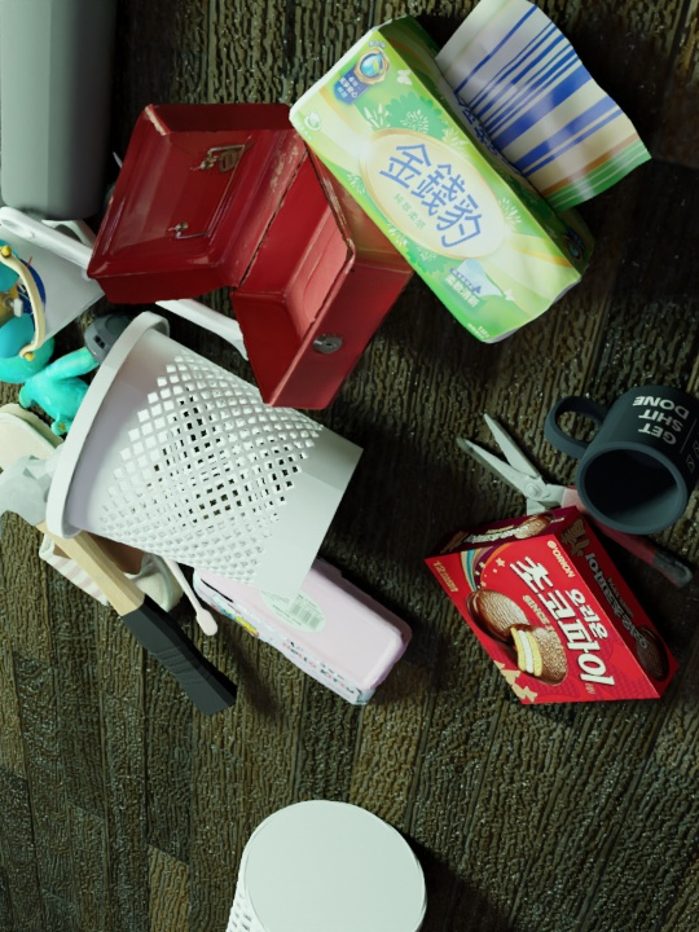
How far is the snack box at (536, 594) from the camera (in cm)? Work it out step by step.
Endpoints: (499, 520), (612, 700)
Real size ~ 16.4 cm
Size in pixels = sqrt((612 - 499)**2 + (700 - 520)**2) = 213 px
Focal length ~ 1190 px
Depth = focal length * real size / size in pixels = 1190 * 16.4 / 213 = 91.6 cm
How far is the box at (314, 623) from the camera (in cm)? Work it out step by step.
Endpoints: (194, 571), (374, 694)
Real size ~ 19.8 cm
Size in pixels = sqrt((374 - 194)**2 + (694 - 571)**2) = 218 px
Depth = focal length * real size / size in pixels = 1190 * 19.8 / 218 = 108.1 cm
